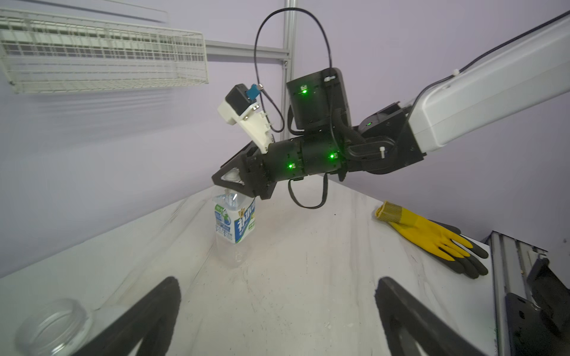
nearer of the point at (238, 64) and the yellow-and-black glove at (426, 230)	the yellow-and-black glove at (426, 230)
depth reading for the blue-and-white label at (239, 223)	37 centimetres
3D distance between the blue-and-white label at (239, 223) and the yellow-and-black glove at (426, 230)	47 centimetres
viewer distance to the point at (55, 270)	39 centimetres
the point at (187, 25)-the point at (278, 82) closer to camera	the point at (187, 25)
